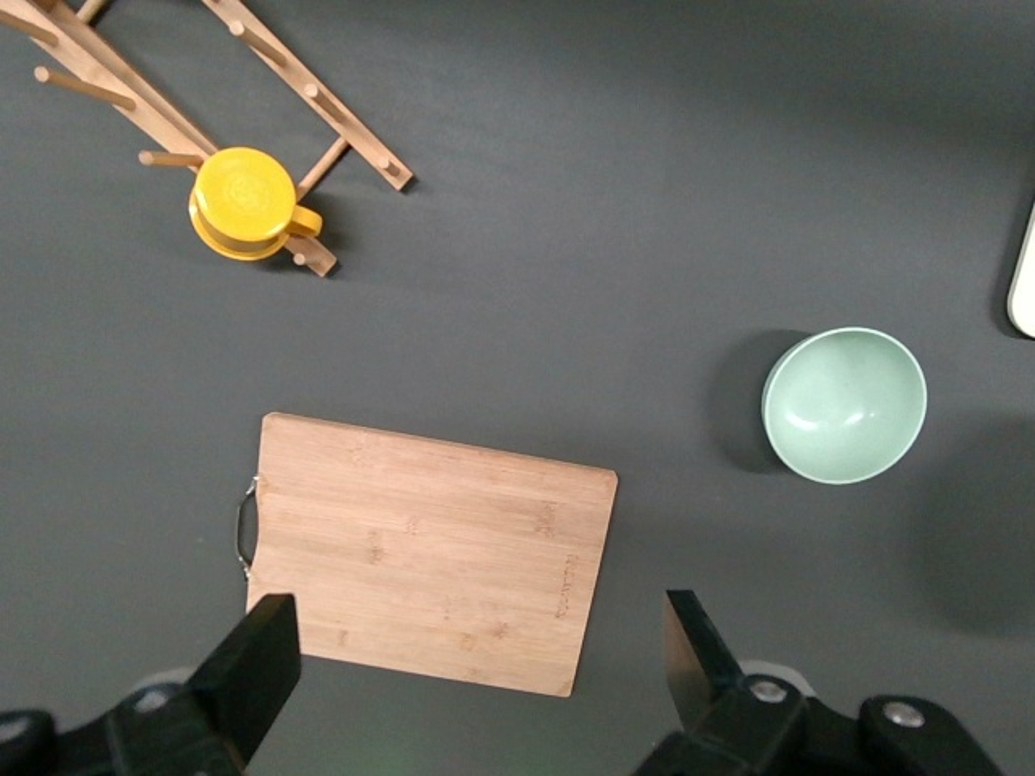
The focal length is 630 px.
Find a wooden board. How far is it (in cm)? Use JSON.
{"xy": [437, 558], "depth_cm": 60.2}
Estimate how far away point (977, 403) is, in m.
0.57
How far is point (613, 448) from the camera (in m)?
0.59
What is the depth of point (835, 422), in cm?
56.6
